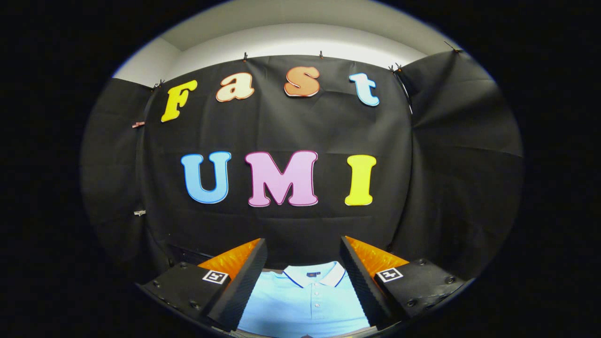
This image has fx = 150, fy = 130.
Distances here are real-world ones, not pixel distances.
Q1. Can you estimate how far the spot at <243, 212> is from the spot at <299, 146>?
A1. Approximately 47.9 centimeters

Q2. What's the depth of the spot at <201, 126> in this frame?
A2. Approximately 67.6 centimeters

Q3. In this picture, how far from the camera is the spot at <299, 146>?
A3. Approximately 74.2 centimeters

Q4. what's the real distance the spot at <193, 112> to the spot at <201, 126>
A4. Approximately 14.0 centimeters

Q5. In the actual world, the spot at <307, 147> is how far from the spot at <292, 233>?
A5. Approximately 51.3 centimeters

Q6. i need the depth for the spot at <307, 147>
A6. Approximately 74.5 centimeters

Q7. What's the range from the camera to the spot at <243, 212>?
A7. Approximately 73.3 centimeters

